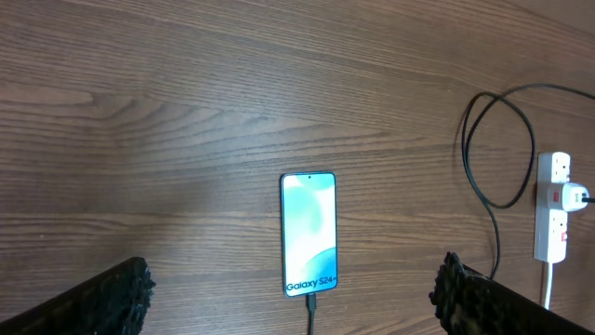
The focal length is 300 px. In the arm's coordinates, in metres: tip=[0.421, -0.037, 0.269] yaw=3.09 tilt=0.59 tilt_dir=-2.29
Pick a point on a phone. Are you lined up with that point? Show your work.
Phone: at (309, 199)
Spot straight below the gripper: (205, 195)
Gap right in the image ≈ 0.128 m
Gap up in the image ≈ -0.008 m
Image right, in the arm's axes = (cos(yaw), sin(yaw)) = (cos(3.09), sin(3.09)) = (-0.999, 0.052)
Image up, in the arm's axes = (-sin(yaw), cos(yaw)) = (-0.052, -0.999)
Move = gap right × image right + gap up × image up = 0.128 × (-0.999, 0.052) + (-0.008) × (-0.052, -0.999) = (-0.127, 0.015) m
Goal = tip + move = (0.421, -0.037) + (-0.127, 0.015) = (0.294, -0.022) m
Length of the move = √((-0.127)² + 0.015²) = 0.128 m
Lined up (within 0.02 m)? 0.128 ≥ 0.02, so no
